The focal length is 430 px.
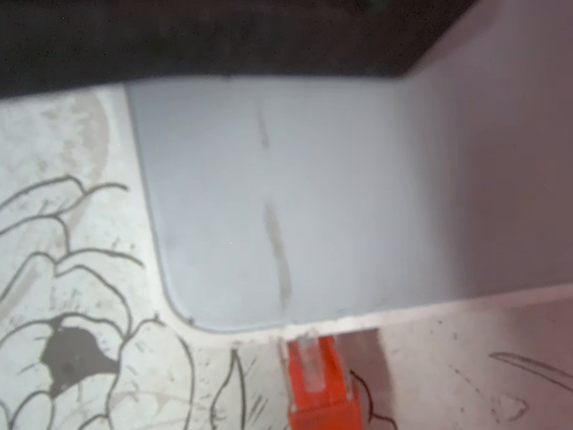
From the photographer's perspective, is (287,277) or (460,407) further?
(460,407)

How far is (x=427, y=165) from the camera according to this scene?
6.4 cm

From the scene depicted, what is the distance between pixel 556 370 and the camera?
3.33 inches

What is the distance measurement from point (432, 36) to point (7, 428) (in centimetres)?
11.1

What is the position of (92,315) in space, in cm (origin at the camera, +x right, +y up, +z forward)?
(-4.0, -2.0, 9.5)

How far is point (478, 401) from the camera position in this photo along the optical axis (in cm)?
8.7

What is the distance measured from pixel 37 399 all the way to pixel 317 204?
0.077m

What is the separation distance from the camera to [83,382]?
0.315 ft

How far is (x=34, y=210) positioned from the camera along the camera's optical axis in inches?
3.74

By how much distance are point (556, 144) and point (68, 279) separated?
0.095 metres

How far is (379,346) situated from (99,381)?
61mm

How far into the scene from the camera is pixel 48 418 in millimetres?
97

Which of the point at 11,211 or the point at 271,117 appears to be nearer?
the point at 271,117

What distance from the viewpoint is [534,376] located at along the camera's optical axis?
0.085 metres

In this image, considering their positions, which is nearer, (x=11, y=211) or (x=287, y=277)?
(x=287, y=277)

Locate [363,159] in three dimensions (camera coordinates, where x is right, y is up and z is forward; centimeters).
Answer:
(1.2, 0.7, 6.4)

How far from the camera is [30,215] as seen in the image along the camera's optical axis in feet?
0.312

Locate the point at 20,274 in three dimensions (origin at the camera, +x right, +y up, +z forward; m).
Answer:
(-0.054, -0.012, 0.096)

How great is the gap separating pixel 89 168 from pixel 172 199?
33 mm

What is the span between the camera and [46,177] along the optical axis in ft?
0.310
